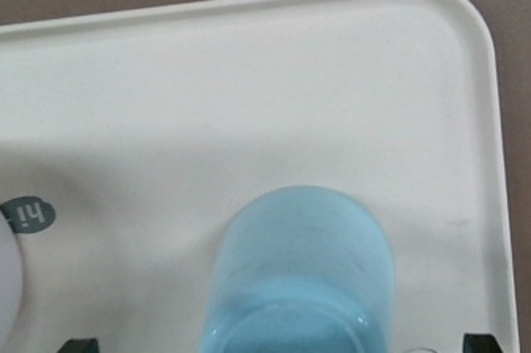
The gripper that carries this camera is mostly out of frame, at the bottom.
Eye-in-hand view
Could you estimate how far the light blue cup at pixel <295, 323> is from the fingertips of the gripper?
0.007 m
